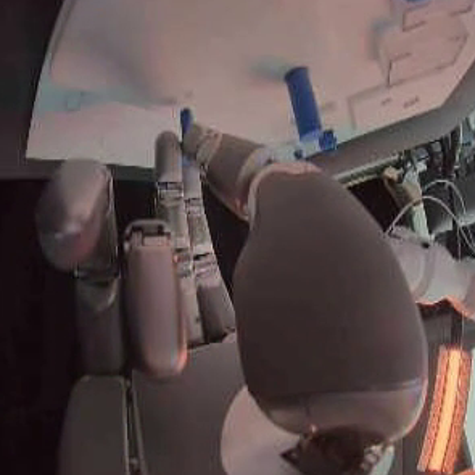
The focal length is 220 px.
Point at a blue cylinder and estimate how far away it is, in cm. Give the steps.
Pixel: (300, 89)
Endpoints: (295, 68), (312, 136)
Span in pixels = √((312 − 295)² + (136 − 68)²) = 70 px
True span ≈ 4.0 cm
Distance = focal length × true span ÷ span in pixels = 220 × 4.0 ÷ 70 = 12.6 cm
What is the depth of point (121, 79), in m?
0.11
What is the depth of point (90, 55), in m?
0.09
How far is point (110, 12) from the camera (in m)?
0.07
